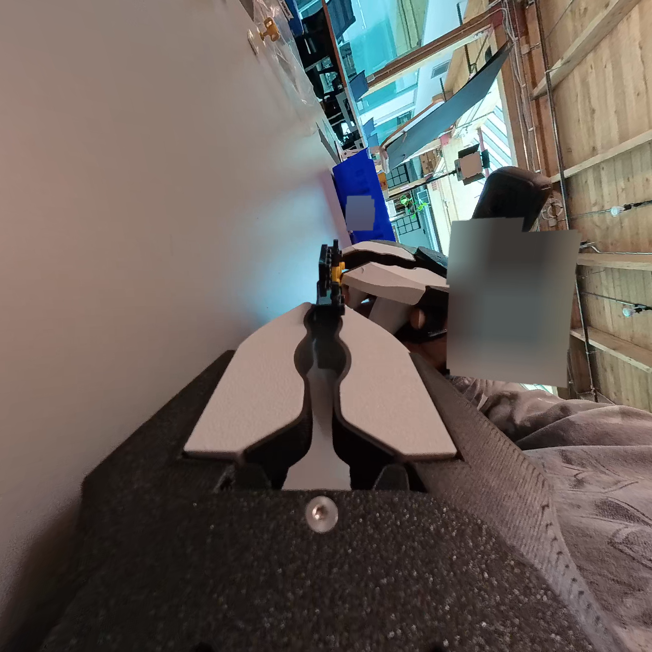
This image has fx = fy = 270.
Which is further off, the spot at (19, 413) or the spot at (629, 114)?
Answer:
the spot at (629, 114)
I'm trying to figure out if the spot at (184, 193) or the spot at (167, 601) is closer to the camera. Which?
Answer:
the spot at (167, 601)
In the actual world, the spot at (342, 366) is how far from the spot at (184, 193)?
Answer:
124 millimetres
